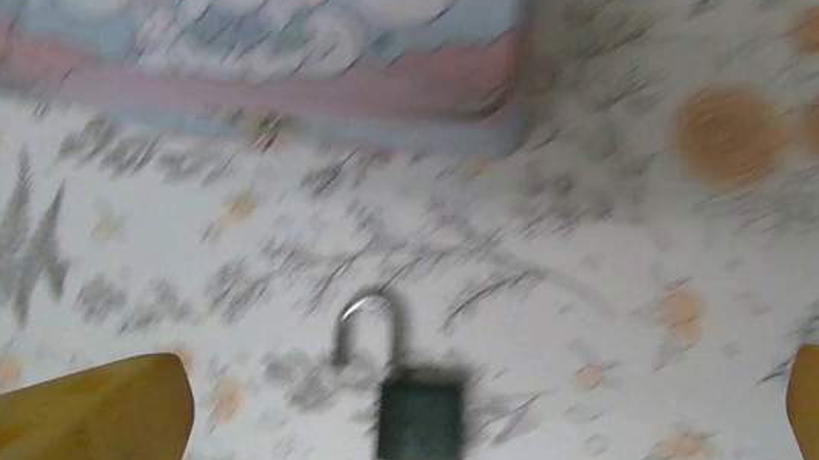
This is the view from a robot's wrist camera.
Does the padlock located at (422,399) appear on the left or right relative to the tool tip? Should be left.
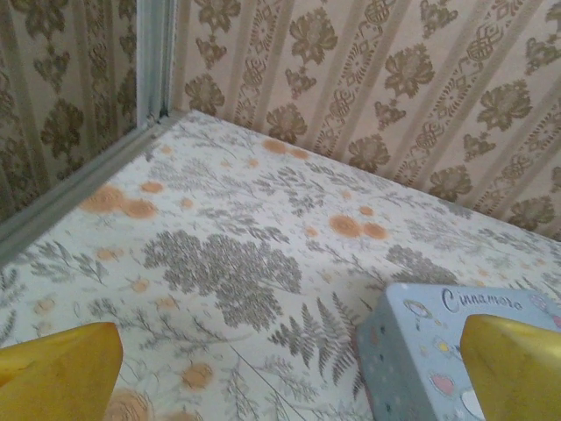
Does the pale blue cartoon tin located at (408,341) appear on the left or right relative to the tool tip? Should be right.
